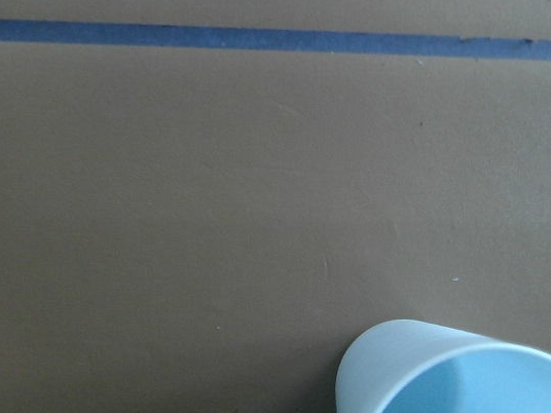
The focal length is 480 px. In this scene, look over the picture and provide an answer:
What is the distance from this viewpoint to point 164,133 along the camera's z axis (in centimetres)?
21.0

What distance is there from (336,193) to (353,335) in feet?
0.20

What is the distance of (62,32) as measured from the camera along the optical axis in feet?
0.69

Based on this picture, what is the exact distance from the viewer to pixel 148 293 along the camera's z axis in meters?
0.21

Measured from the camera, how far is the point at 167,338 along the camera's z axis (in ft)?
0.68

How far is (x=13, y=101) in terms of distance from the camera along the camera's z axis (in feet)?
0.68

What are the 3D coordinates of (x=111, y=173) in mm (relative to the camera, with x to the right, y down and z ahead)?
(-71, -15, 209)

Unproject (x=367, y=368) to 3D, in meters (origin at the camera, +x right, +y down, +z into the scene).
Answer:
(0.034, 0.060, 0.179)

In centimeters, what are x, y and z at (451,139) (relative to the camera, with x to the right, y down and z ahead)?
(8.0, -3.1, 21.6)

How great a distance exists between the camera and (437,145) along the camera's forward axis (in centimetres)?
21.5

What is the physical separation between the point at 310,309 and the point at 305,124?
8.2cm

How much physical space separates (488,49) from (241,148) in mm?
123

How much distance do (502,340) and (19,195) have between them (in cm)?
22.0

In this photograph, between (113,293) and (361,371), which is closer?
(361,371)

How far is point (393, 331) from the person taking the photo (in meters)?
0.20

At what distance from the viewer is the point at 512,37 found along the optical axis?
219 millimetres

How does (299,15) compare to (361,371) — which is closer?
(361,371)

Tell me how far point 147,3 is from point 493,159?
0.17 m

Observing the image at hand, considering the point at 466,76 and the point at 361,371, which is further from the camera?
the point at 466,76

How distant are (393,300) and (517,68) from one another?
0.398ft

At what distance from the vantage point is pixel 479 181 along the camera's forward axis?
21.5cm
